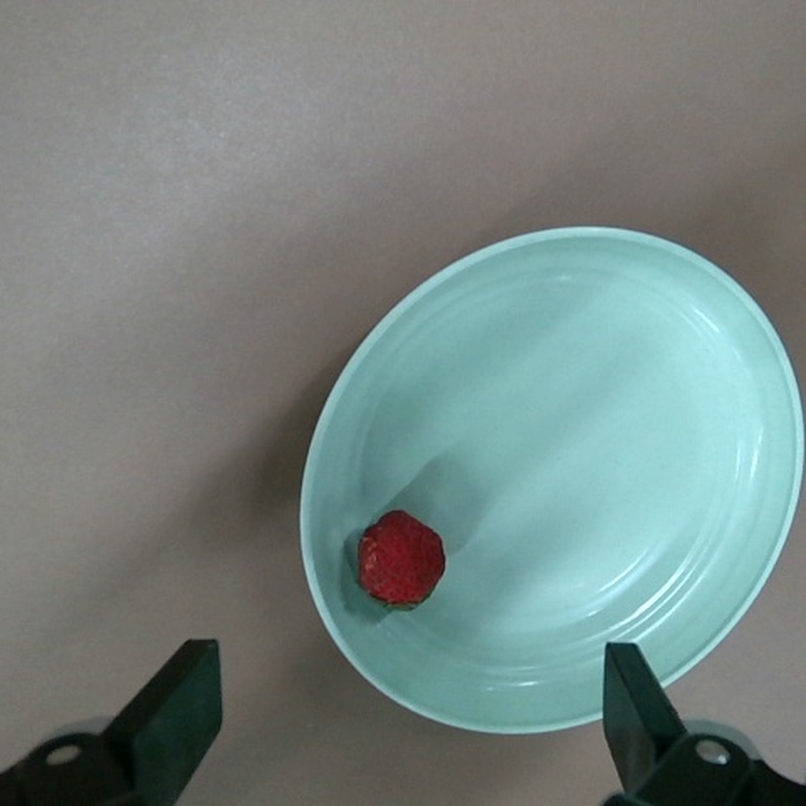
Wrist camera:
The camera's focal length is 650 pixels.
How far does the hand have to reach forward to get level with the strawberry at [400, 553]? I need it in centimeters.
6.3 centimeters
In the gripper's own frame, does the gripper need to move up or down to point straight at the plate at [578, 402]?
Up
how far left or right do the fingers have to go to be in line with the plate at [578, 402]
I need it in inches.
Right: 2.3 inches
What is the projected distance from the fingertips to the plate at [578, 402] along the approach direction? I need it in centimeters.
9.4 centimeters
